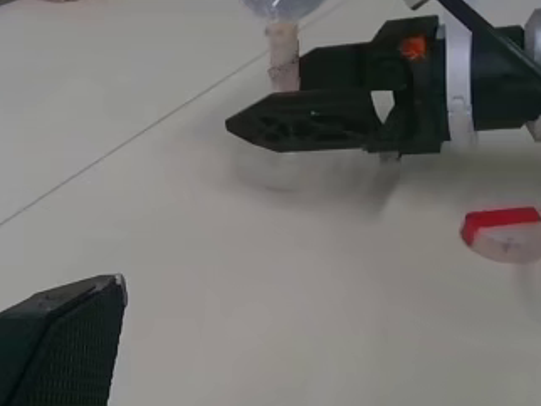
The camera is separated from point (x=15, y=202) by 35 cm.
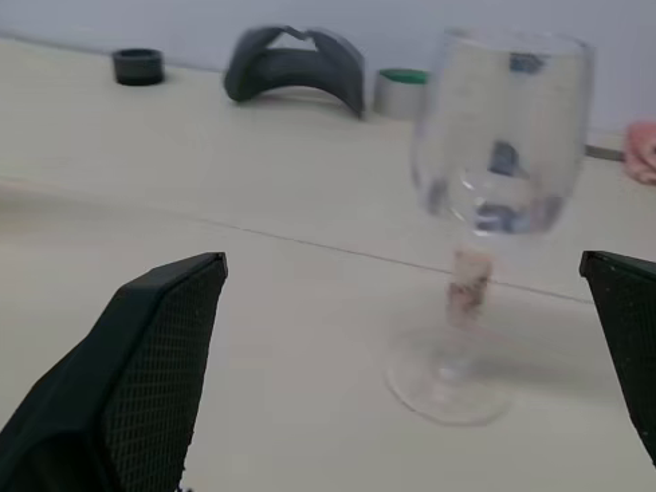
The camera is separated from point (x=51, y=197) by 42 cm.
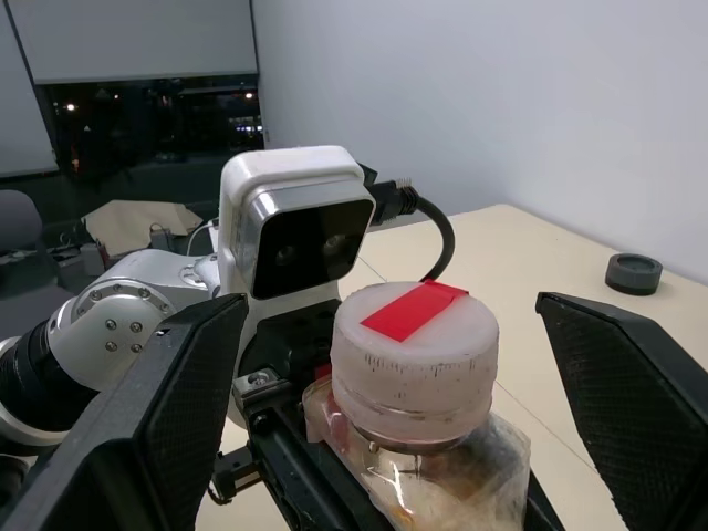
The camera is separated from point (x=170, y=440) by 6 cm.
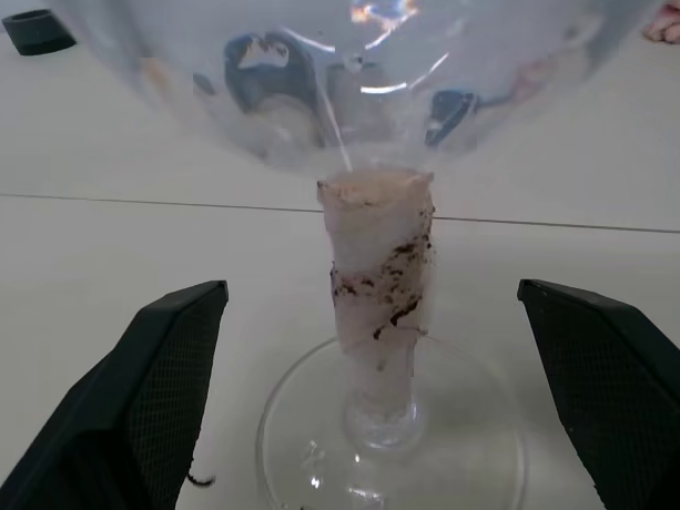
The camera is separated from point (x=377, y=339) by 10 cm.
